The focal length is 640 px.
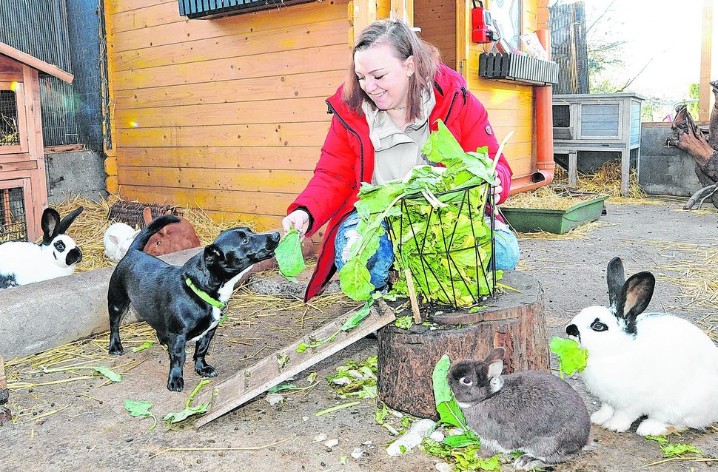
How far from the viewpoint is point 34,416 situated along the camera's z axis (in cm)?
265

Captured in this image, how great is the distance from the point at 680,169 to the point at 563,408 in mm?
7658

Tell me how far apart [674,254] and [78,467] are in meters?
4.78

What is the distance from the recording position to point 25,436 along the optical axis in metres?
2.48

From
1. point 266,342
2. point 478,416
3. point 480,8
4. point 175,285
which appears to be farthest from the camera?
point 480,8

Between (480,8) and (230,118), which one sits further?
(480,8)

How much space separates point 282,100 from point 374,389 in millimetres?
2953

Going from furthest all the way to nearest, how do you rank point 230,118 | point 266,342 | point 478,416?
point 230,118, point 266,342, point 478,416

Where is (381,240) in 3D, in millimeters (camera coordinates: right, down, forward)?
(98, 18, 2785)

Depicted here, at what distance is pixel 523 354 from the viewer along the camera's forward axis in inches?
96.6

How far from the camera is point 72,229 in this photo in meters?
5.66

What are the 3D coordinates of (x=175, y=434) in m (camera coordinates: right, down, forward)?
(-0.70, 0.76, 2.45)

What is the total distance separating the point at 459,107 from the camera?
3058mm

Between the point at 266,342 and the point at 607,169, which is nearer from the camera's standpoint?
the point at 266,342

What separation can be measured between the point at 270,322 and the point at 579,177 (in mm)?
6686

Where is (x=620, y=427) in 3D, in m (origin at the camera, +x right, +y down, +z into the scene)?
(0.98, 0.72, 2.39)

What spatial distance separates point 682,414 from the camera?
229 centimetres

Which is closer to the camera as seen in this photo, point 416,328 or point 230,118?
point 416,328

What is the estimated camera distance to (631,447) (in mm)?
2284

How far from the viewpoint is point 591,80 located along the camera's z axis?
38.4 ft

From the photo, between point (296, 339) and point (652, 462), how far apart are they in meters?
1.91

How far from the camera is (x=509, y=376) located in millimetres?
2297

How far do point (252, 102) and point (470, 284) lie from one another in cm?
342
